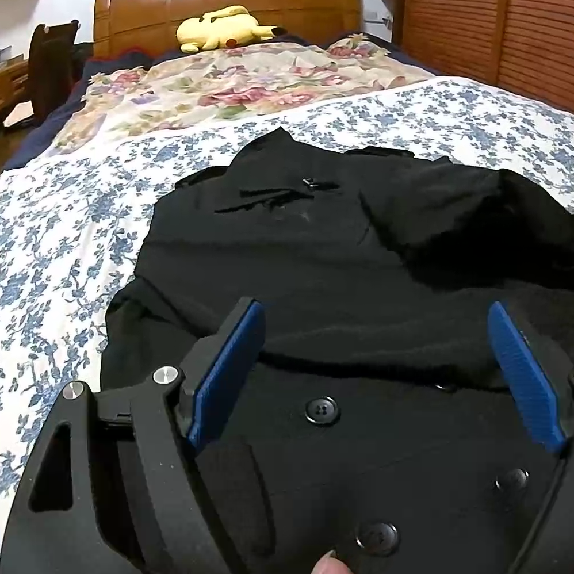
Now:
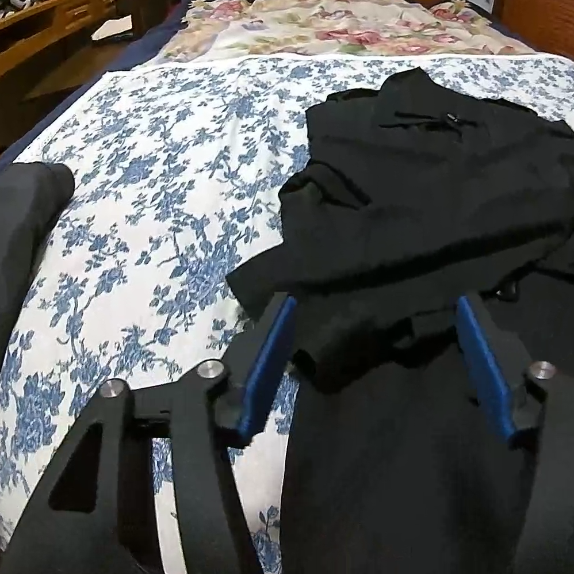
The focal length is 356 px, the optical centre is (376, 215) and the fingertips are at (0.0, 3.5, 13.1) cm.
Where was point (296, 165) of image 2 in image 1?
[133, 274]
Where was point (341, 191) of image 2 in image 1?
[158, 306]
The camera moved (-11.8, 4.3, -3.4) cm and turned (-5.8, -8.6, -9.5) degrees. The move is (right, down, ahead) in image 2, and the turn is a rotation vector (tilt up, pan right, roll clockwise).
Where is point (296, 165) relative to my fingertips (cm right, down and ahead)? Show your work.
In image 1: (133, 274)
Lens distortion: too large to triangulate
Estimated depth ≈ 36.7 cm
Right of the camera ≈ -8.5 cm
Down from the camera ≈ -5.3 cm
Offset = (right, down, depth) − fingertips = (-8.5, -5.3, 36.7) − (0.0, 3.5, 13.1) = (-8.5, -8.8, 23.6) cm
Between the fingers? no
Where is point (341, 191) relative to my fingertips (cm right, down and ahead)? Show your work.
In image 1: (158, 306)
Lens distortion: too large to triangulate
Estimated depth ≈ 31.1 cm
Right of the camera = (x − centre x) × depth / focal length = (341 − 376) × 31.1 / 356 = -3.1 cm
Down from the camera = (y − centre y) × depth / focal length = (191 − 215) × 31.1 / 356 = -2.1 cm
Offset = (right, down, depth) − fingertips = (-3.1, -2.1, 31.1) − (0.0, 3.5, 13.1) = (-3.1, -5.6, 18.0) cm
Between the fingers? no
